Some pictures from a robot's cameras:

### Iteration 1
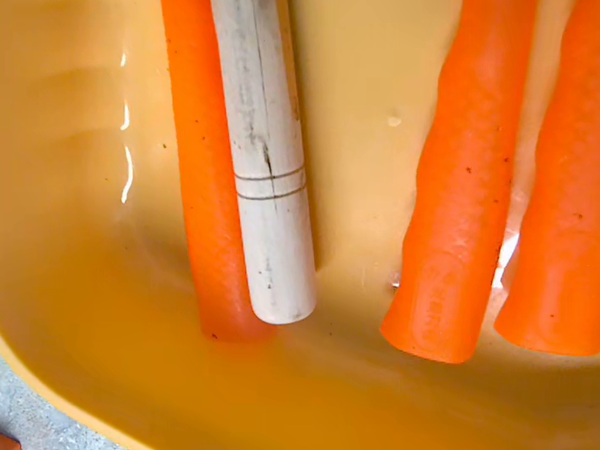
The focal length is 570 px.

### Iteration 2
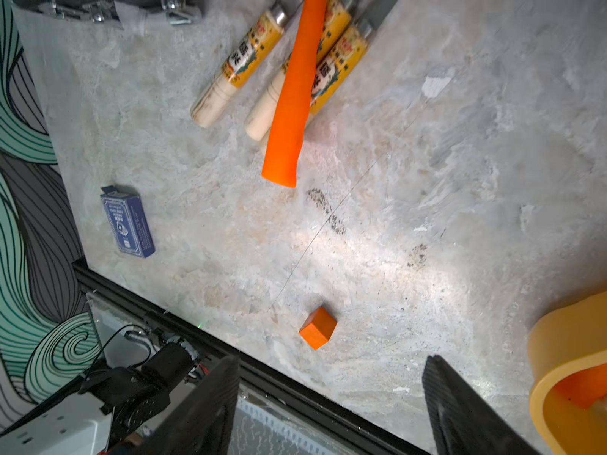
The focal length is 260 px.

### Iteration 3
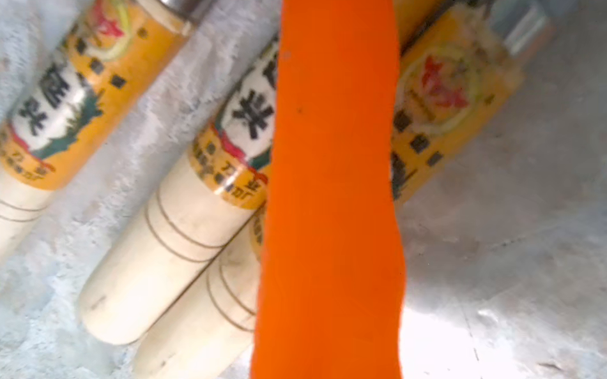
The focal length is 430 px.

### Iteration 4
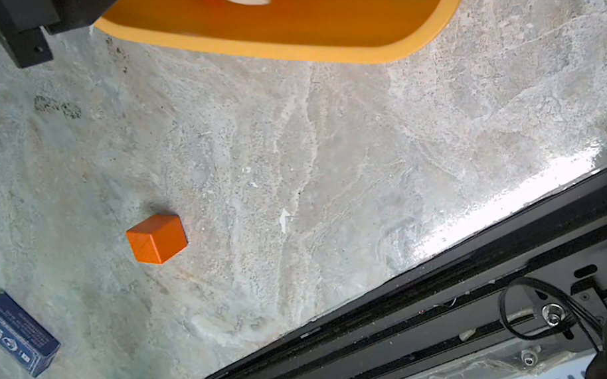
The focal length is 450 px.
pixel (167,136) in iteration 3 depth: 13 cm
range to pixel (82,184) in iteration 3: 15 cm
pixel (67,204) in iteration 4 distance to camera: 53 cm
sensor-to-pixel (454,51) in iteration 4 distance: 26 cm
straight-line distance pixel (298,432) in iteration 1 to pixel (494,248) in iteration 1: 9 cm
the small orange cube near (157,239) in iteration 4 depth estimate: 44 cm
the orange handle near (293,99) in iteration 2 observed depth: 20 cm
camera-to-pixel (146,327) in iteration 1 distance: 21 cm
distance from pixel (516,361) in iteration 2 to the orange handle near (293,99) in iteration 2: 31 cm
